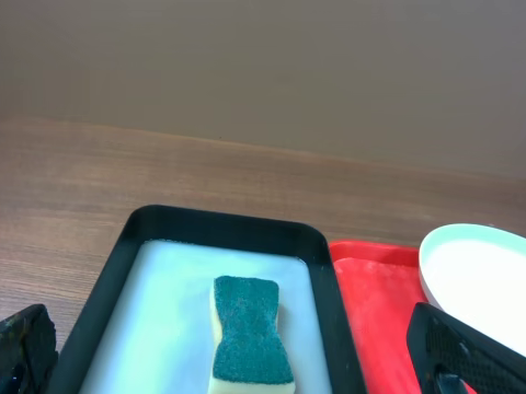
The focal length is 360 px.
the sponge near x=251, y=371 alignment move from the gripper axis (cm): right: 1.3 and down: 12.6
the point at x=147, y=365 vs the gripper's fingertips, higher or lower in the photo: lower
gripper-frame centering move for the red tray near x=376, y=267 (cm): right: 15.0 and down: 15.5
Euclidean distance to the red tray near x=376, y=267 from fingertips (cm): 31.4
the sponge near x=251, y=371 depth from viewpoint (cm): 22.6
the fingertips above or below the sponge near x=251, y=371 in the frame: above
